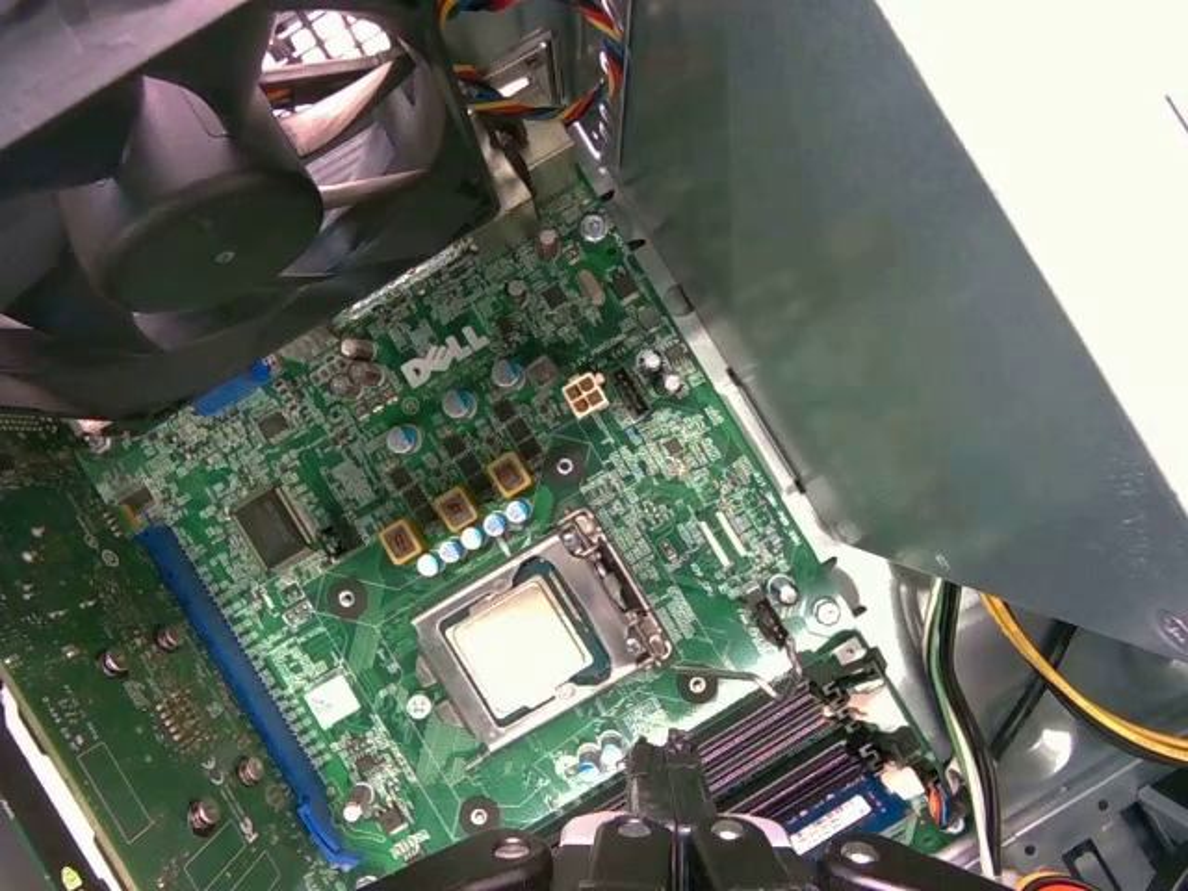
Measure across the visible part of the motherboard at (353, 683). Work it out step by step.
Real size ≈ 18.3 cm
Opposite edges: (82, 799), (782, 501)
Size in the image = √((782 − 82)² + (799 − 501)²) = 761 px
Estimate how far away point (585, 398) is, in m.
0.206
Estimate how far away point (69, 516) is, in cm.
18.3
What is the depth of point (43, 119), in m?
0.074
